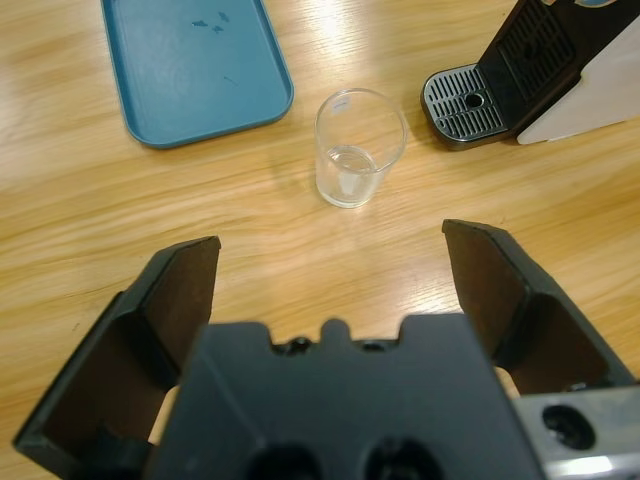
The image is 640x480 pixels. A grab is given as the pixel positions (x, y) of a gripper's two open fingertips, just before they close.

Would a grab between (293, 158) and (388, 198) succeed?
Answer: No

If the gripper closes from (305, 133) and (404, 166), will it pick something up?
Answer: Yes

